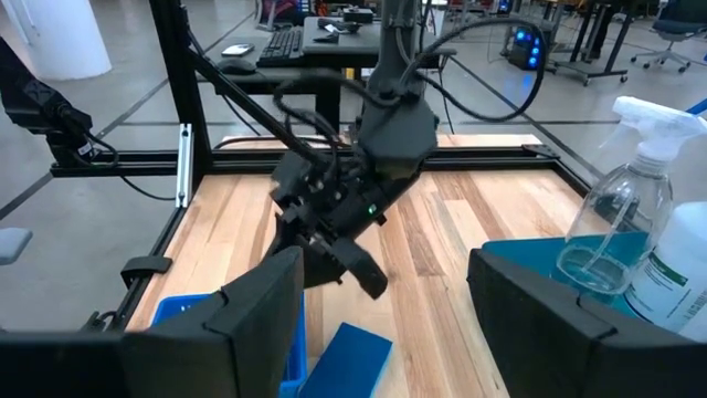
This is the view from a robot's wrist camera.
Question: Right or left — which way should the gripper go to line up with the blue sponge at (347, 372)?
Options: right | left
Answer: left

Question: Is the gripper horizontally offset to the right of the white bottle at (666, 293)?
Options: No | Yes
Answer: No

Question: To reach the blue sponge at (347, 372), does the gripper need to move down or up in the image?
Options: down | up
Answer: down

Question: With the white bottle at (666, 293) as the fixed target, is the blue sponge at (347, 372) moved down or up in the image?
Options: up | down
Answer: up

